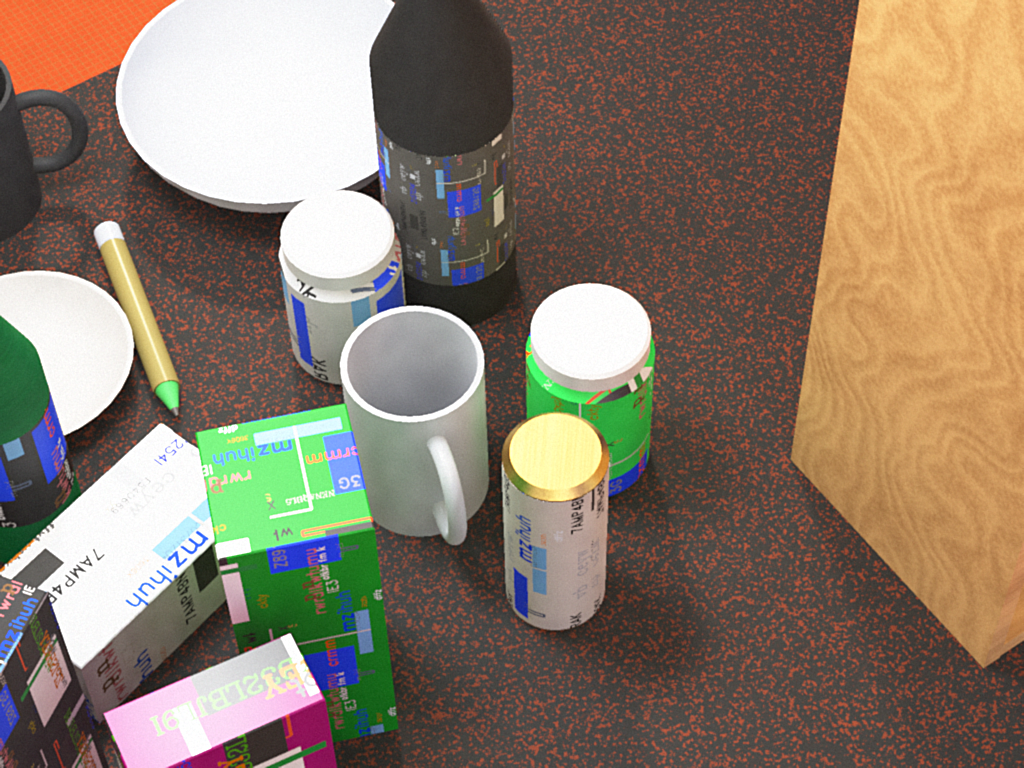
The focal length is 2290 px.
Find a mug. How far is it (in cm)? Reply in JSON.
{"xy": [425, 449], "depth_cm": 118.5}
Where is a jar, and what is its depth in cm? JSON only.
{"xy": [337, 274], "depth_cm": 123.1}
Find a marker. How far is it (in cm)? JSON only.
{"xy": [138, 314], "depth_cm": 132.6}
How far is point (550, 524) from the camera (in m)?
1.127
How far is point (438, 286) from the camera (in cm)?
130.6
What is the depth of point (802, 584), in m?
1.231
